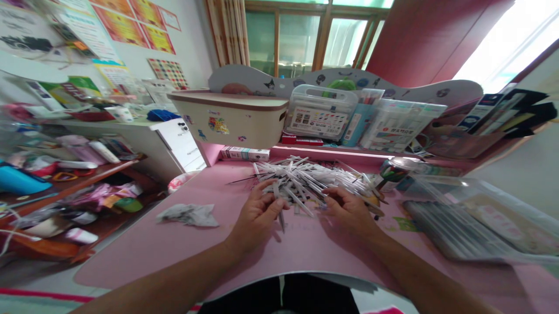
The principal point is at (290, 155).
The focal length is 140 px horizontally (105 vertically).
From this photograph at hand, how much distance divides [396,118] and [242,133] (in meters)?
0.346

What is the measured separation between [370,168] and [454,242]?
1.042ft

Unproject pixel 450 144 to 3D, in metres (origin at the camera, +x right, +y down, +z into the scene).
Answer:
(0.392, -0.035, 0.333)

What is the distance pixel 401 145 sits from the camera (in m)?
0.348

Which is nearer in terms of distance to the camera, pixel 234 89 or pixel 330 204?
pixel 330 204

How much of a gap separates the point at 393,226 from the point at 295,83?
1.756 feet

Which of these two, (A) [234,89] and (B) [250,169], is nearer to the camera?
(A) [234,89]

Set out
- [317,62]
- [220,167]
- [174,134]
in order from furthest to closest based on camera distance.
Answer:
1. [317,62]
2. [174,134]
3. [220,167]

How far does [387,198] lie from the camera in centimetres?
39.0

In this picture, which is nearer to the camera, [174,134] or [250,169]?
[250,169]

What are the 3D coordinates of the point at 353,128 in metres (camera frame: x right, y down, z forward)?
(0.165, -0.093, 0.360)

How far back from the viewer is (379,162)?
53.1cm

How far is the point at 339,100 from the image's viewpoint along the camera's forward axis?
12.99 inches

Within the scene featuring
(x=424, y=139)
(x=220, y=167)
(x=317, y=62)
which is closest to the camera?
(x=424, y=139)

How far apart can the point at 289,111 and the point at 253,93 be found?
0.475ft

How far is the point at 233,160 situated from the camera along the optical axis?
0.523 meters

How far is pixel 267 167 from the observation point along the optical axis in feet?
1.517

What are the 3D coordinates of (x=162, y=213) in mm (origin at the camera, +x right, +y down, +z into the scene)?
(-272, 164, 285)

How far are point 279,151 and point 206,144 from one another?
25.4 cm

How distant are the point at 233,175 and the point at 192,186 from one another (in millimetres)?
113

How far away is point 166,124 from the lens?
2.393 feet

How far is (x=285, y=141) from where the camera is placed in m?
0.376

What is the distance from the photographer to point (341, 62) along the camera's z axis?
104.39 inches
